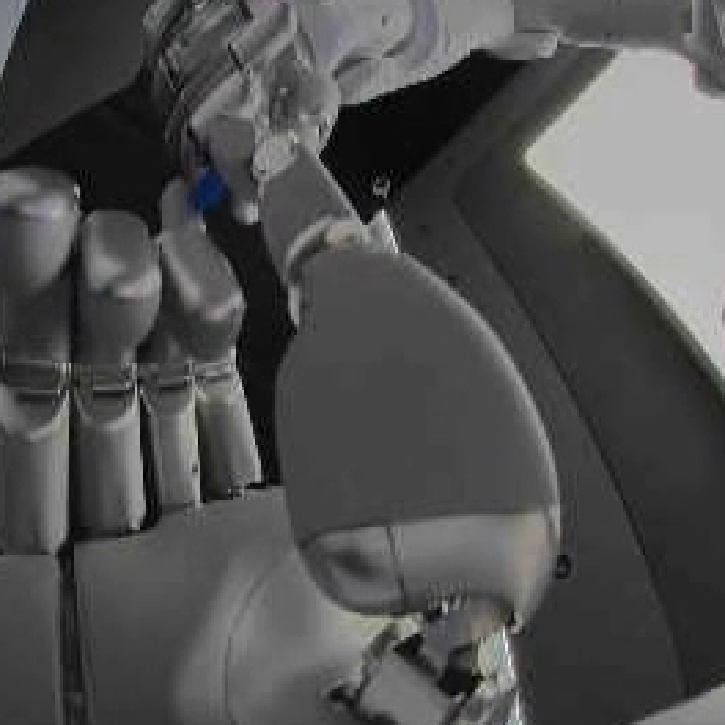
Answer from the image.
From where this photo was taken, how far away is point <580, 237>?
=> ~1.85 metres
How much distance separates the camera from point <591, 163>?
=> ~1.83 metres
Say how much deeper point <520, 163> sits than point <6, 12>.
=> ~2.16 metres
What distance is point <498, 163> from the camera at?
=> ~2.43 metres
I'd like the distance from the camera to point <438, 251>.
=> ~2.71 metres
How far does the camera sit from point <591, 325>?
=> ~1.69 metres
